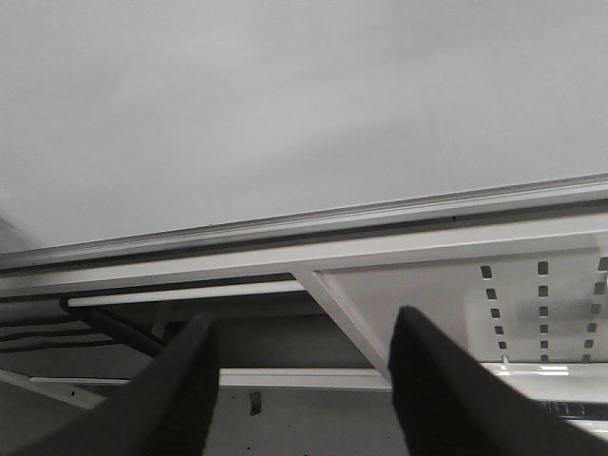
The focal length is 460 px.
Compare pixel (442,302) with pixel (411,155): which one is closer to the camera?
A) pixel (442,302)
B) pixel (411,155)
B
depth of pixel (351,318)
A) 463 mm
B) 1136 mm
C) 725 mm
A
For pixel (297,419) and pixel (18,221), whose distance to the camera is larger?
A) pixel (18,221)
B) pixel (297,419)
B
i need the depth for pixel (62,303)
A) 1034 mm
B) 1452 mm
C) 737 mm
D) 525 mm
D
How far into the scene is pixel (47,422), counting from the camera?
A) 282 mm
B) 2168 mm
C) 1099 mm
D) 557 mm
C
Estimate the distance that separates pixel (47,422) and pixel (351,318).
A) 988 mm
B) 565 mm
A
